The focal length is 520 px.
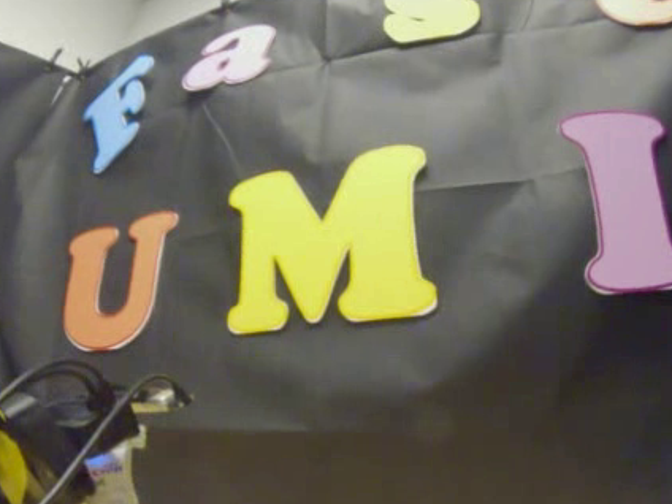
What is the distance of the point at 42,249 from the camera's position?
1.12 meters

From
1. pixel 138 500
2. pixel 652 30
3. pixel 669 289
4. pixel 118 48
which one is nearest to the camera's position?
pixel 669 289

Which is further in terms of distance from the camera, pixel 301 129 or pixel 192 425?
pixel 301 129

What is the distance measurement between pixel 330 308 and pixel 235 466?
1.107ft

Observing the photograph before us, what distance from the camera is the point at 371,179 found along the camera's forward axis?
83.1cm

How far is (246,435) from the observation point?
2.515ft

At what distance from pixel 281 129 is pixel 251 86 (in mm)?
188

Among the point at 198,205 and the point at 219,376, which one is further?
the point at 198,205

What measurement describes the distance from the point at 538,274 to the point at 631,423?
26.8 cm

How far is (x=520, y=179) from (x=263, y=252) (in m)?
0.44

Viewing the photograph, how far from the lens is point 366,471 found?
68.7 cm

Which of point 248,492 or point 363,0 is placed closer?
point 248,492

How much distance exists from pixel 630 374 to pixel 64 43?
75.42 inches

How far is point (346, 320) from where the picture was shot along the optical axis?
769 mm

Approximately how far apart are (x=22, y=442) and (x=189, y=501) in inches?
24.74

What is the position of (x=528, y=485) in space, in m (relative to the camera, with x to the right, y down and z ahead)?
(0.264, 0.362, 0.600)

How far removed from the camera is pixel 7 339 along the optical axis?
1.03 metres

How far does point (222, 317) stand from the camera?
2.848ft

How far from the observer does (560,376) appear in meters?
0.61

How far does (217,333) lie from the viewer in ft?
2.82

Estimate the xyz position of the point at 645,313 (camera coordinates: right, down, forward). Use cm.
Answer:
(40.8, 7.6, 58.4)

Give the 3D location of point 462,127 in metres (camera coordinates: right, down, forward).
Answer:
(0.197, -0.240, 0.806)

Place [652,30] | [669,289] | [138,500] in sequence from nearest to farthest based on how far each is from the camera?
[669,289]
[652,30]
[138,500]
